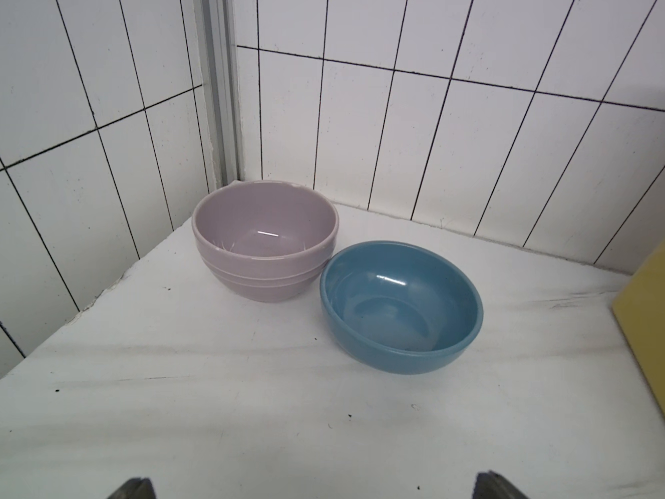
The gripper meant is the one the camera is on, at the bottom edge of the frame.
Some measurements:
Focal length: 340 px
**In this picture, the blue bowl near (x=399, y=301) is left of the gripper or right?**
right

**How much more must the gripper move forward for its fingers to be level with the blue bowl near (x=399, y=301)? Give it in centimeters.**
17.9 cm

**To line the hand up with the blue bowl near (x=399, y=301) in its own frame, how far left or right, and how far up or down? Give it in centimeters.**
7.9 cm right, then 3.7 cm down

